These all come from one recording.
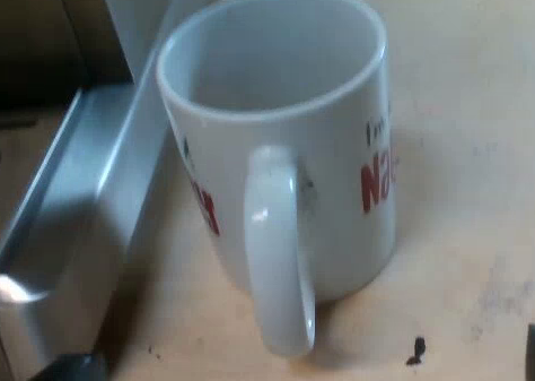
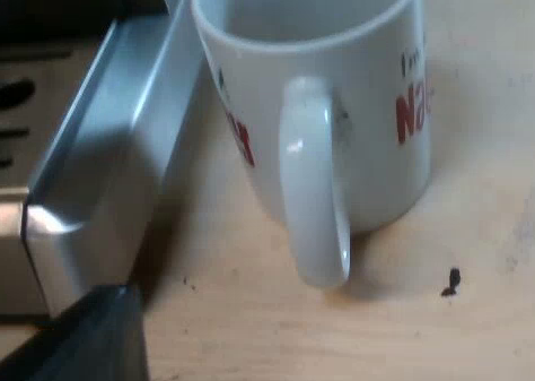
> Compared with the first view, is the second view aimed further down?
Yes.
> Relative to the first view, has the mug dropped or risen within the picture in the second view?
Risen.
